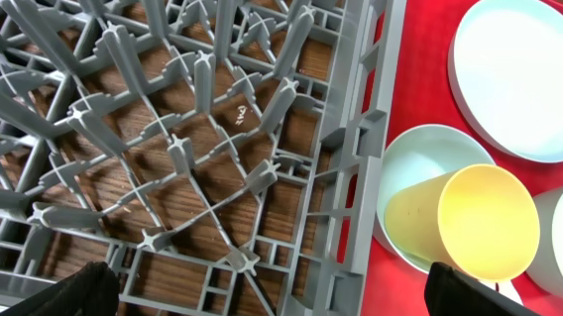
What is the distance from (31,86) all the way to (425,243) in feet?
0.982

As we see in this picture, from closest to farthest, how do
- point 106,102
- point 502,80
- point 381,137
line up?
point 381,137
point 106,102
point 502,80

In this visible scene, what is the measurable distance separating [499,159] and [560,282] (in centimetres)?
11.9

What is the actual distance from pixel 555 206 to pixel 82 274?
36.4cm

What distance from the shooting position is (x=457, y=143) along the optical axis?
0.893 feet

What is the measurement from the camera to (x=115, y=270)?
22.0 cm

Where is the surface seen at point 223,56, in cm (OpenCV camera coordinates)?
(-4.8, -8.3, 26.6)

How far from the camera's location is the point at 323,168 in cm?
27.7

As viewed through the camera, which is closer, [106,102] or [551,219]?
[106,102]

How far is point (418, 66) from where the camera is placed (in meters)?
0.329

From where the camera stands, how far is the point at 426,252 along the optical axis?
0.222m

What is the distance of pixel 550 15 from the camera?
35.8 centimetres

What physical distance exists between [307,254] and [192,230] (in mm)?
94

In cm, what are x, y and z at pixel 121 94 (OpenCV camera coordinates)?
(-12.2, -4.8, 24.2)

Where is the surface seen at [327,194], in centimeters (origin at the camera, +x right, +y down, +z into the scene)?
(3.6, 2.9, 25.6)

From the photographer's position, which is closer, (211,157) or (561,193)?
(211,157)

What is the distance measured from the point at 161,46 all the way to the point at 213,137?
0.091 m

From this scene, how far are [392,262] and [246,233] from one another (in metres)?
0.130

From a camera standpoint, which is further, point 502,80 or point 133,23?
point 502,80

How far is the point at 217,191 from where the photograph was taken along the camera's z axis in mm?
260

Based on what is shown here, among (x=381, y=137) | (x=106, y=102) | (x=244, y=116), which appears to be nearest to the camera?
(x=381, y=137)

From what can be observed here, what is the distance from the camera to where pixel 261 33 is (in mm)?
270

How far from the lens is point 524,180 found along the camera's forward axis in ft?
1.086
